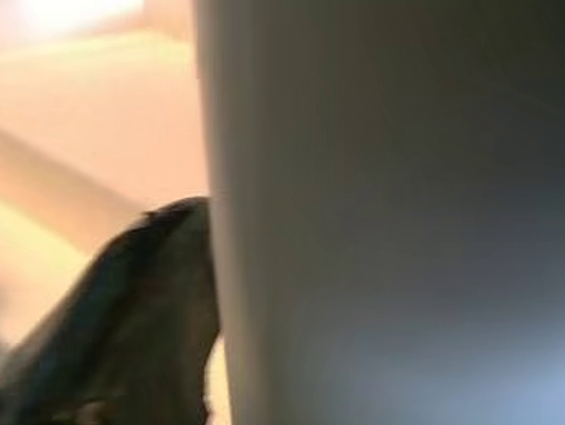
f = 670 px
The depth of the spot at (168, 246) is 8 cm.
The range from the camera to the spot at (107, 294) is 7 cm.
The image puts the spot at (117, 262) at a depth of 7 cm.
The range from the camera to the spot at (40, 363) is 6 cm.
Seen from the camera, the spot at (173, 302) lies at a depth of 7 cm.
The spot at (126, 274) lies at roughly 7 cm from the camera.
